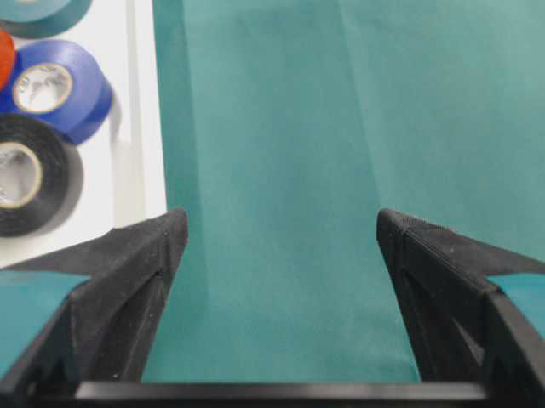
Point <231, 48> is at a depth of 366 mm.
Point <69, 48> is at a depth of 345 mm.
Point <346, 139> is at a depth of 333 mm.
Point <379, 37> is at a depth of 362 mm.
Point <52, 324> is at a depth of 90 mm.
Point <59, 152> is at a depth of 301 mm.
